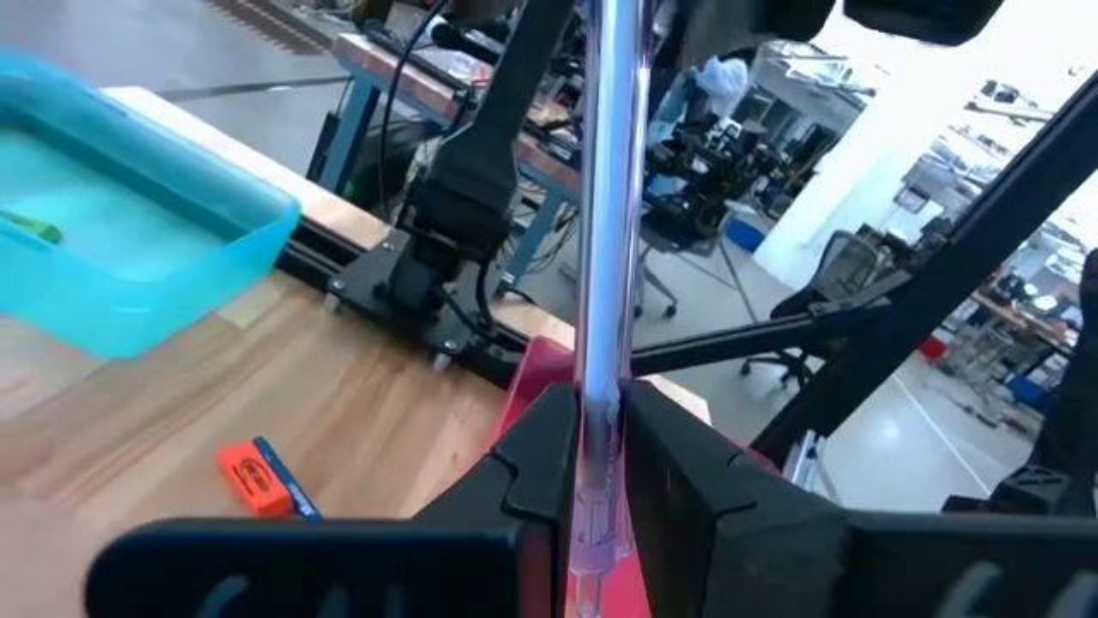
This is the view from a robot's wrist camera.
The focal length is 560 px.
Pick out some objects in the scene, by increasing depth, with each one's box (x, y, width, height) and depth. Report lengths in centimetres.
- blue pen: [252, 438, 71, 82], 31.9 cm
- orange eraser: [216, 441, 77, 77], 31.9 cm
- green object: [0, 211, 63, 33], 39.2 cm
- blue bin: [0, 50, 300, 309], 43.4 cm
- red plastic bin: [492, 336, 285, 282], 49.1 cm
- black office chair: [739, 230, 143, 156], 348.2 cm
- blue bin: [726, 220, 39, 32], 476.6 cm

